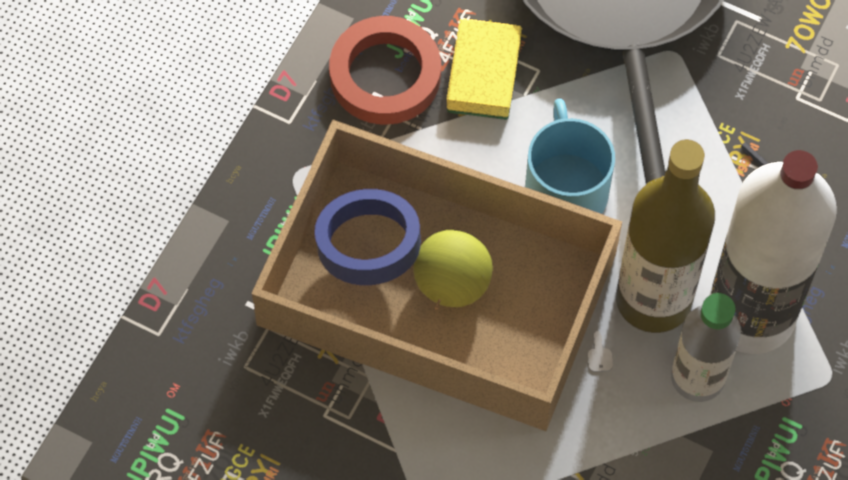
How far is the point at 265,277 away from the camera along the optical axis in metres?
2.148

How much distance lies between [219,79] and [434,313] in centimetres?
93.7

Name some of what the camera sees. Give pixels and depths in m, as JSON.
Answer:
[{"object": "key", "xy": [599, 356], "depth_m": 2.192}]

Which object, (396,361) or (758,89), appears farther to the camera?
(758,89)

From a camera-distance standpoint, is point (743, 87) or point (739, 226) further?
point (743, 87)

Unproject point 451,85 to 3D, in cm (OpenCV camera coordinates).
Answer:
(2.8, -15.6, 229.5)

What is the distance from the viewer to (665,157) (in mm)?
2289

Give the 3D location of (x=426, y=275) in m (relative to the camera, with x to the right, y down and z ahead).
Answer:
(0.002, 0.034, 2.163)

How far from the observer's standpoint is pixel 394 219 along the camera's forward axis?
2.203 m

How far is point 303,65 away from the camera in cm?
233.4

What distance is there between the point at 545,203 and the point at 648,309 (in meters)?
0.143

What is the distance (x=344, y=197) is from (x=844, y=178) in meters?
0.506

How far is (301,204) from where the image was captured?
2.182 metres

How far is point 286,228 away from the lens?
2.170 m

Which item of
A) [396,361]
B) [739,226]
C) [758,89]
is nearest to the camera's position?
[739,226]

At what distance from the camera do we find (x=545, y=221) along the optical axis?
87.43 inches

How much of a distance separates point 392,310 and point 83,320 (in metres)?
0.802

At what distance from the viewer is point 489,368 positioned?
86.06 inches
